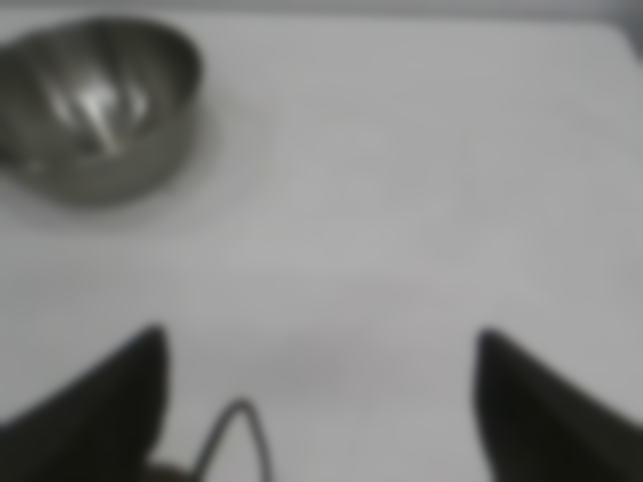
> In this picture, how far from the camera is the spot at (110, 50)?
46.1 cm
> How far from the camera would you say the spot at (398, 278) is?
37.3 cm
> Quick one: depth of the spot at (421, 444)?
30.0 cm
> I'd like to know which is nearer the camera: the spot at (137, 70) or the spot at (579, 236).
the spot at (579, 236)
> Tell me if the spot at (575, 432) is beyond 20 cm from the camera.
no
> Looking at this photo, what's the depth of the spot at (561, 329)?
34.5 cm
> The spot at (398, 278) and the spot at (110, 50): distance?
32.4 cm
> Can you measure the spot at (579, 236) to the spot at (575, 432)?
34.9 cm
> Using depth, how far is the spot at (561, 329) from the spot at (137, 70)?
40.6 cm
